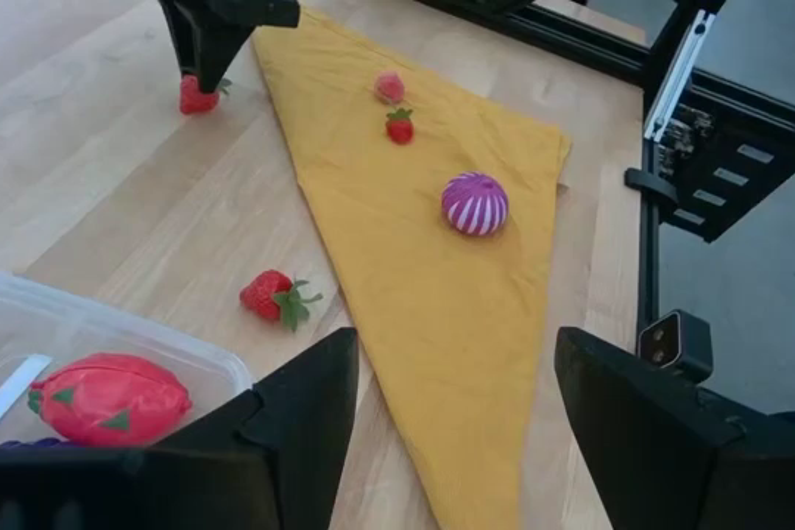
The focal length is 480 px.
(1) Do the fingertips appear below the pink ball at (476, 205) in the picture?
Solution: Yes
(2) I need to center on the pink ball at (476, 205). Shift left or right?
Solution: Right
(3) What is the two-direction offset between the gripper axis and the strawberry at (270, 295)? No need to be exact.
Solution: 106 mm to the left, 65 mm down
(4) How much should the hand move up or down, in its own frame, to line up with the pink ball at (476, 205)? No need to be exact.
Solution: 26 mm down
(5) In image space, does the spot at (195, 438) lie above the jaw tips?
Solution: No
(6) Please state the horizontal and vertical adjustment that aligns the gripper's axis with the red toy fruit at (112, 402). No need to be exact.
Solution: 159 mm to the left, 84 mm down
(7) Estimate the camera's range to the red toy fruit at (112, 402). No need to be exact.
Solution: 229 mm
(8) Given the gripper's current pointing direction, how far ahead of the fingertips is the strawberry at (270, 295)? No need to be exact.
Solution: 184 mm
